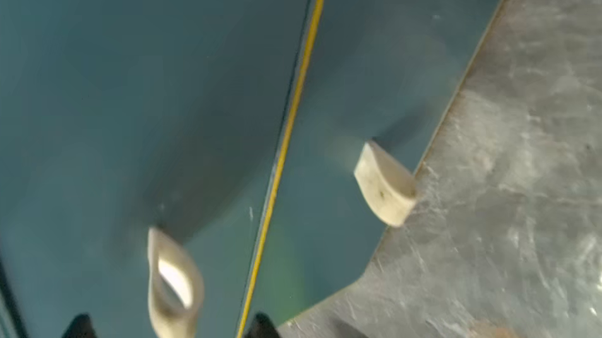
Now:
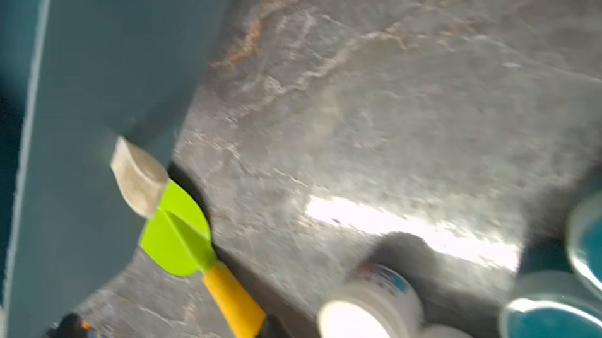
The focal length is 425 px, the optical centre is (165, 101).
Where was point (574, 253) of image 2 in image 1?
out of view
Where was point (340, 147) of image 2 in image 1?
out of view
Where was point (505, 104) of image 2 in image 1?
out of view
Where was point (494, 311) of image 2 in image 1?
out of view
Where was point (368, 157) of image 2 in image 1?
out of view
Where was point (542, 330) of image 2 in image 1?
out of view
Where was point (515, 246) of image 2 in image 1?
out of view
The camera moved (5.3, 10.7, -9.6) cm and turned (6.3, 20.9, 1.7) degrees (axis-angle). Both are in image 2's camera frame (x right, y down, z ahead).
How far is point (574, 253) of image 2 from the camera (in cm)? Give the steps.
Same point in image 1: out of view, so can't triangulate
Estimated depth ≈ 12.5 cm
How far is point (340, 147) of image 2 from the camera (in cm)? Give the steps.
Same point in image 1: out of view, so can't triangulate
Estimated depth ≈ 20.2 cm
